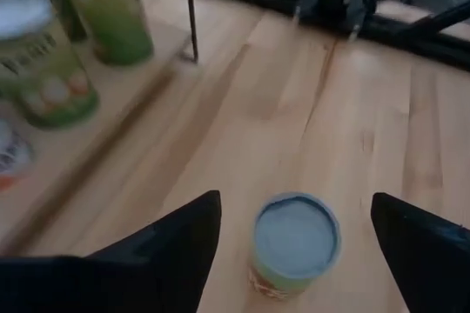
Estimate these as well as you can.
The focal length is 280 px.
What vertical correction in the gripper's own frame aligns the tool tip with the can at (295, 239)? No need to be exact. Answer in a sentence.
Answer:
The up/down move of the end effector in its own frame that lines it up with the can at (295, 239) is 0.07 meters down.
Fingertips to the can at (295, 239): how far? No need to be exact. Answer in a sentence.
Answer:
Measured at the fingertips, my distance to the can at (295, 239) is 0.10 meters.
